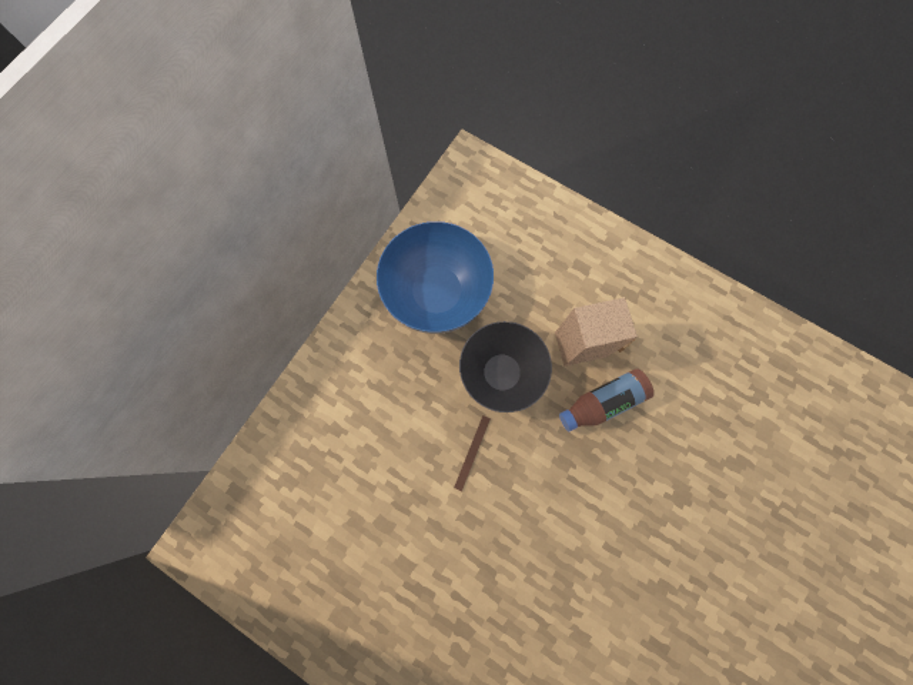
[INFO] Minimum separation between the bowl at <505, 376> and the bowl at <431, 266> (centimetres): 1.7 cm
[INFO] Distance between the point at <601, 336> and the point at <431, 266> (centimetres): 30.6 cm
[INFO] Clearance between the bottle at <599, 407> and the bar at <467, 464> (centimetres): 10.3 cm
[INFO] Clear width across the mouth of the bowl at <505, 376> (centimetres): 13.2 cm
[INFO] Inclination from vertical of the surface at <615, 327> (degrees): 90°
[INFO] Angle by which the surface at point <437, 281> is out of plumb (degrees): 90°
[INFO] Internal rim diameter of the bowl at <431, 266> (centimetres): 17.4 cm
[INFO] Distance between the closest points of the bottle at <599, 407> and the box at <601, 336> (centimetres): 3.5 cm
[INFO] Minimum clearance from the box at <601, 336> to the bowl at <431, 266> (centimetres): 11.5 cm
